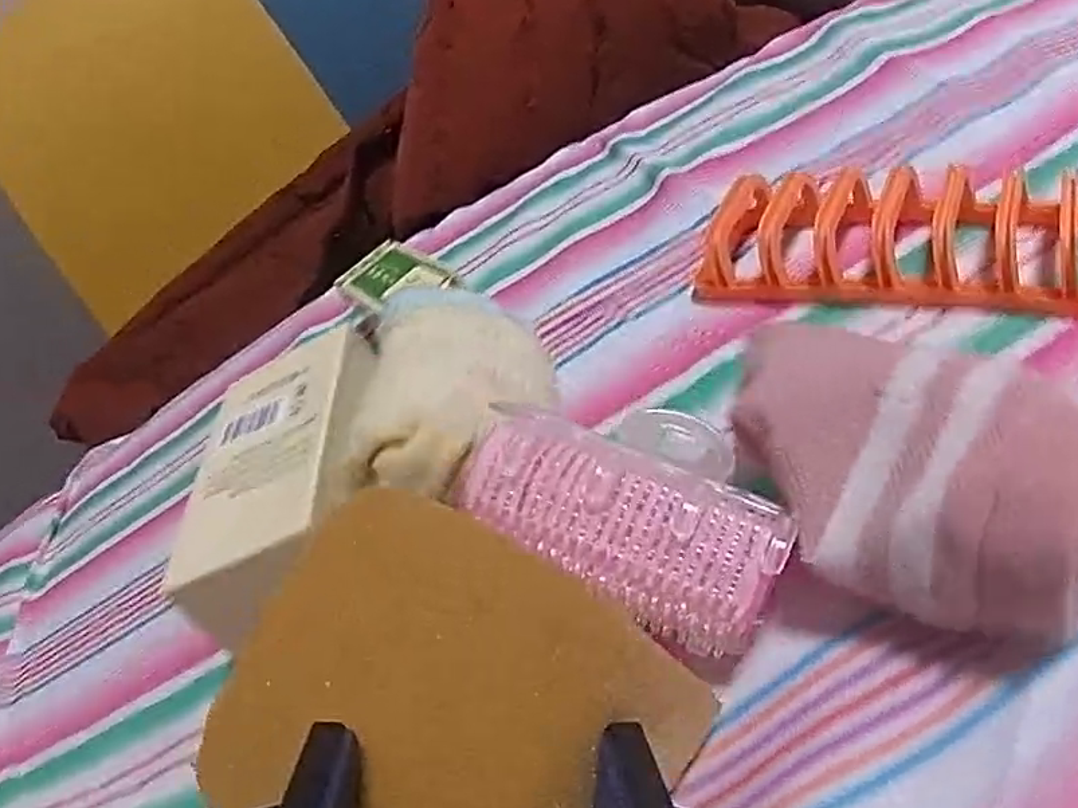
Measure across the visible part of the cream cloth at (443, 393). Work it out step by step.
Physical size ≈ 5.4 cm
Endpoints: (360, 391), (560, 397)
Size in the image = sqrt((560 - 360)^2 + (397 - 391)^2) = 200 px
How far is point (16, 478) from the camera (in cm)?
99.8
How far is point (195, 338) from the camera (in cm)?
82.3
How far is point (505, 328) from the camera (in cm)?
22.3
